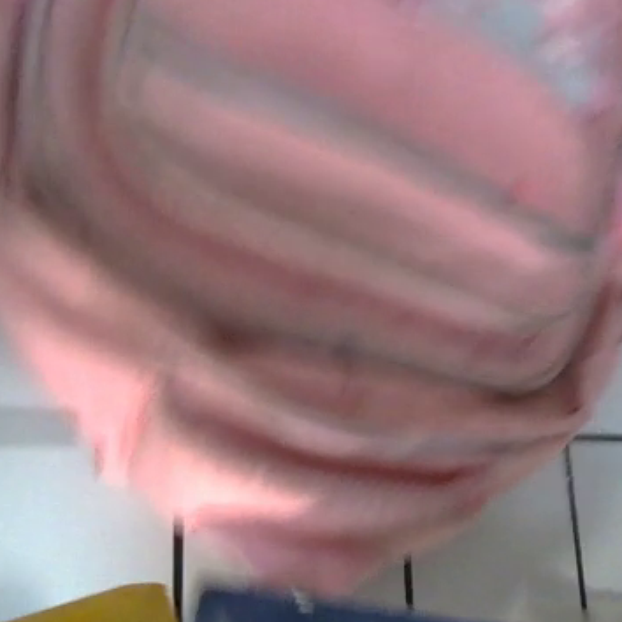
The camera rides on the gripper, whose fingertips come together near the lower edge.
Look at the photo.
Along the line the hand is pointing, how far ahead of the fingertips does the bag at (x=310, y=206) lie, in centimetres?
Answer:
18.4
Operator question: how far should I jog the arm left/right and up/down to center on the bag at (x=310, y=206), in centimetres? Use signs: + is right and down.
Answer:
(-3.3, -1.2)
